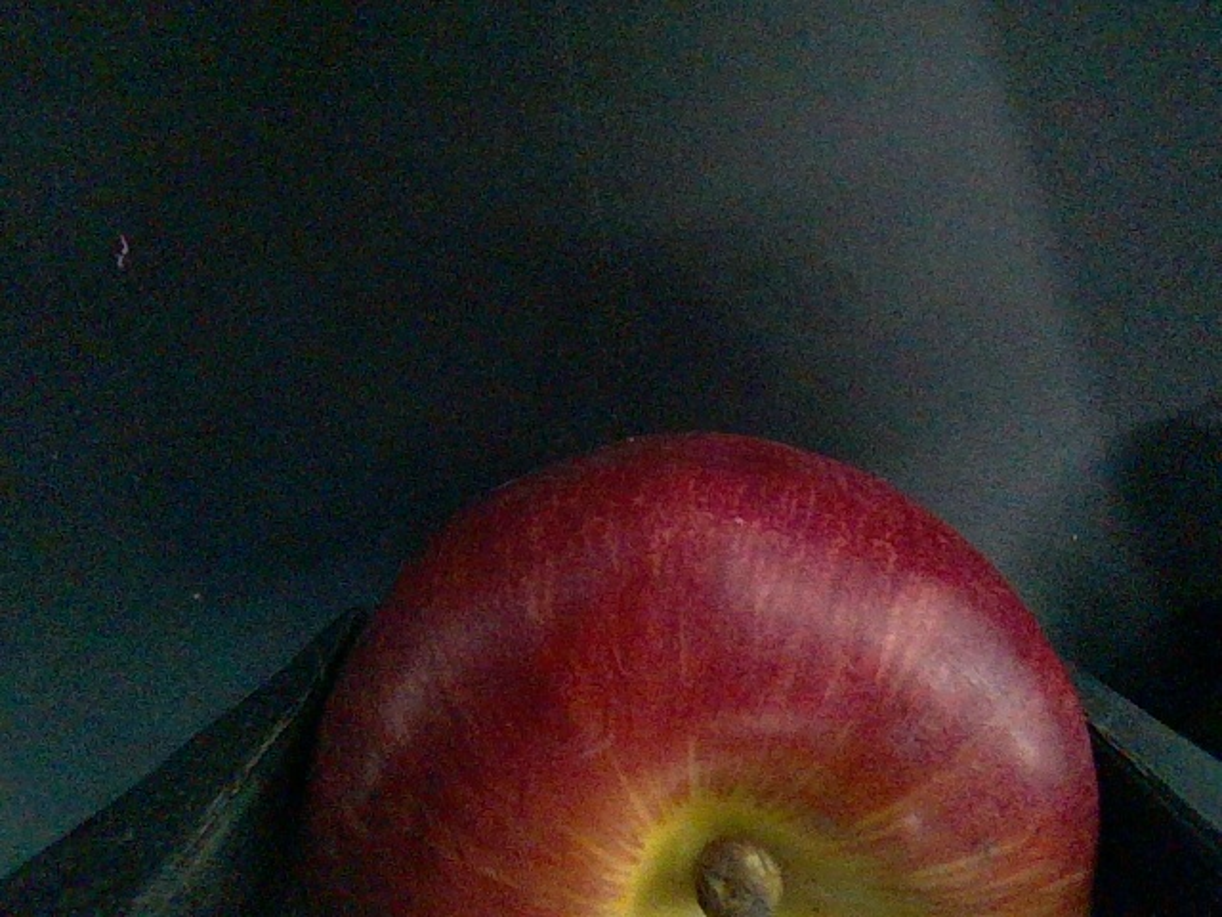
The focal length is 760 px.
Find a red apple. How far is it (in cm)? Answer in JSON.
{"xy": [707, 612], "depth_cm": 6.3}
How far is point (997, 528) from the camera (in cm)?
12.2
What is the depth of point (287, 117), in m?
0.123
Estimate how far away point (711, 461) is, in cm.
7.0
